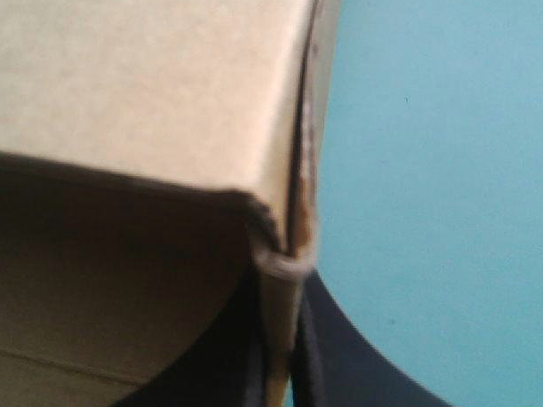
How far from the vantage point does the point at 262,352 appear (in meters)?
0.082

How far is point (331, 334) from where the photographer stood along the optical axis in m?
0.085

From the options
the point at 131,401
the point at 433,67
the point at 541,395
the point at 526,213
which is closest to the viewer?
the point at 131,401

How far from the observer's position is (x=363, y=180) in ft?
0.922

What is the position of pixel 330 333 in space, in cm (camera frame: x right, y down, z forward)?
(1.1, 2.5, 8.5)

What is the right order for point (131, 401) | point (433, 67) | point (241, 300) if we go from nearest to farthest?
1. point (131, 401)
2. point (241, 300)
3. point (433, 67)

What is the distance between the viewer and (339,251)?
0.253 meters

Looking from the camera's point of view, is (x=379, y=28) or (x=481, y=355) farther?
(x=379, y=28)

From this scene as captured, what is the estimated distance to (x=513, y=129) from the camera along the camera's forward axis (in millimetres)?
307

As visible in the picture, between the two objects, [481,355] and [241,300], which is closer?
[241,300]

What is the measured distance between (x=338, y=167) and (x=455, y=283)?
0.098 meters

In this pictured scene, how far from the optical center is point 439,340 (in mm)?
226

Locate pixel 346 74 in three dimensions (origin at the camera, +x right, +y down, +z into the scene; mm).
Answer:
(58, -100, 335)

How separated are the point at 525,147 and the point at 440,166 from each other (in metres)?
0.064

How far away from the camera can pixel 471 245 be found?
25.6 cm

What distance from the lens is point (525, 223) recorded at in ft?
0.869

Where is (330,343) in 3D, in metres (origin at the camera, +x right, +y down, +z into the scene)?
(0.011, 0.026, 0.082)

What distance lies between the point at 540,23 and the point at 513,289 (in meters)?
0.262

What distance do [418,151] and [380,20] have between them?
143mm

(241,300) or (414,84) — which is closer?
(241,300)

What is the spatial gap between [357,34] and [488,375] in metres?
0.268

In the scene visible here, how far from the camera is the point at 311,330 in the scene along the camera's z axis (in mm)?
87

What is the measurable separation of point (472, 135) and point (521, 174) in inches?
1.59
